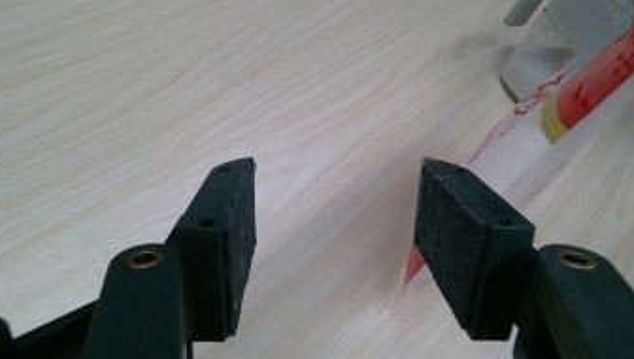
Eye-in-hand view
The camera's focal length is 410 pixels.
If I'm looking through this camera, how far away is the spot at (316, 205)? A rough figure will do. Don't use digits.
Answer: Twenty-five centimetres
Determine whether the spot at (283, 85) or the spot at (331, 291) is closer to the camera.
Answer: The spot at (331, 291)
Determine whether the spot at (25, 152) or the spot at (104, 44) is closer to the camera.
Answer: The spot at (25, 152)
In terms of distance from the camera, does the spot at (608, 161) exceed the spot at (4, 233)? (yes/no)
Answer: Yes
